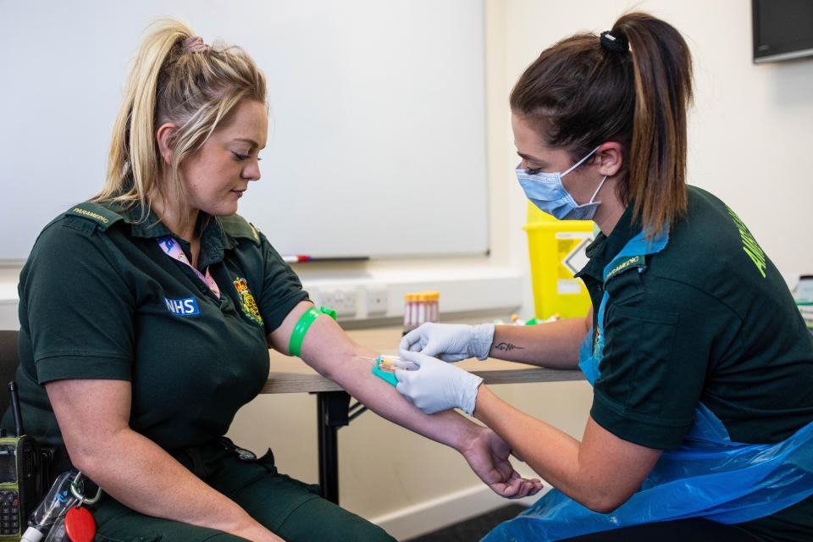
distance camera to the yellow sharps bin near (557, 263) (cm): 177
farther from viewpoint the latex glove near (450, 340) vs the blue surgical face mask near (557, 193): latex glove
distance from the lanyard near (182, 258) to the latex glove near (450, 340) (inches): 17
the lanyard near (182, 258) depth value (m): 1.16
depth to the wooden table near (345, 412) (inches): 52
